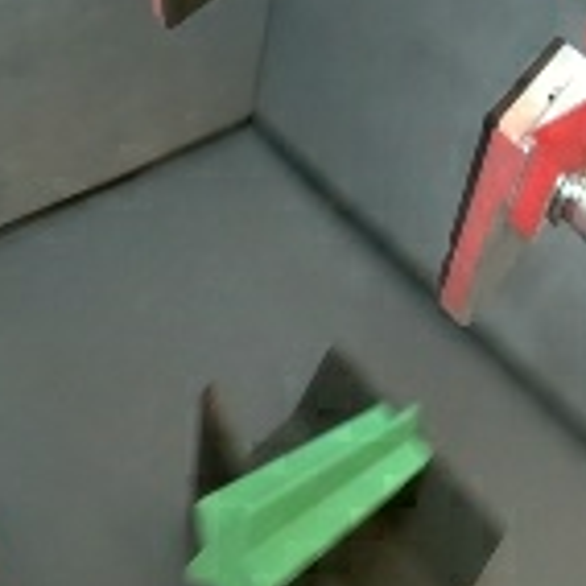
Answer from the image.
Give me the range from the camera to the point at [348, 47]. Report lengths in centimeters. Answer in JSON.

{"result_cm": 54.2}

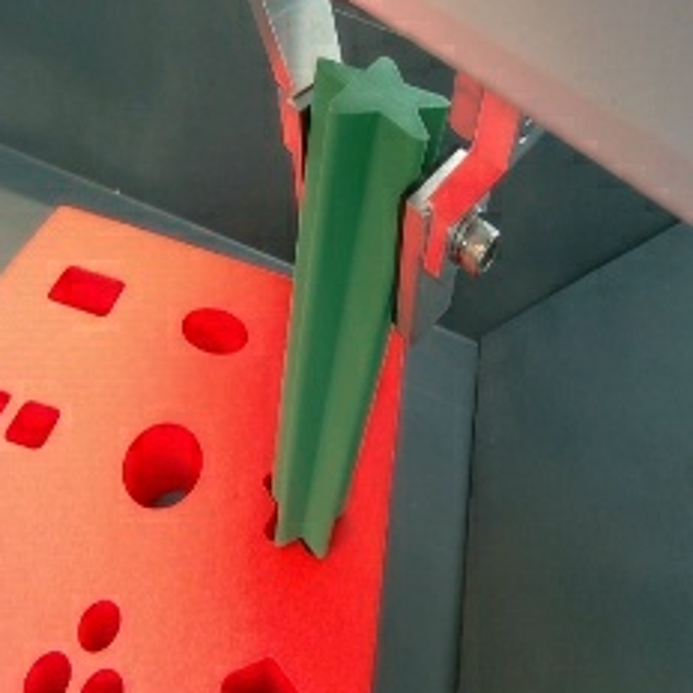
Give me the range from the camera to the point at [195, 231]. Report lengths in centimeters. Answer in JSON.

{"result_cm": 38.5}

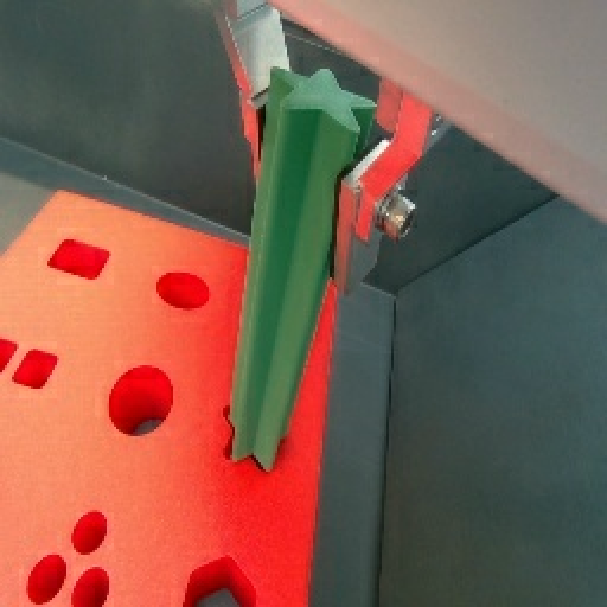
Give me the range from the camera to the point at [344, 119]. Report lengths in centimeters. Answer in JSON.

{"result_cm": 11.6}

